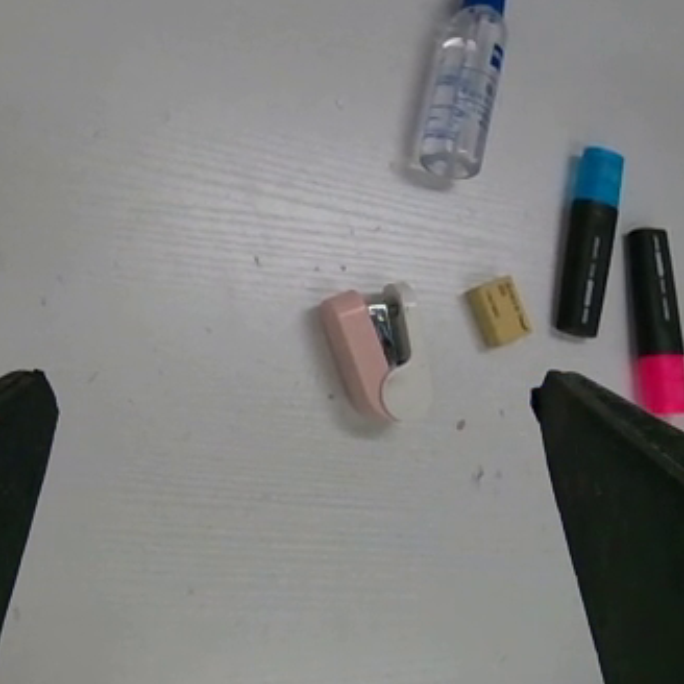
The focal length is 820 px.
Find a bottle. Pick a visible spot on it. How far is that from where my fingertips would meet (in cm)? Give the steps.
Where the fingertips would meet: pixel (294, 388), depth: about 14.9 cm
Bottle: pixel (459, 80), depth: about 41.0 cm
Forward = object depth - fingertip depth = 41.0 - 14.9 = 26.1 cm
Right of the fingertips: about 7.3 cm
Down from the fingertips: about -12.6 cm
Total distance = sqrt(forward^2 + right^2 + down^2) = sqrt(26.1^2 + 7.3^2 + (-12.6)^2) = 29.9 cm
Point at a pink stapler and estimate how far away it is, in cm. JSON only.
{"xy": [376, 357], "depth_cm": 37.2}
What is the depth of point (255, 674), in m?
0.354
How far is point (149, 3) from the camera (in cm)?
38.5
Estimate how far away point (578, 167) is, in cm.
45.8
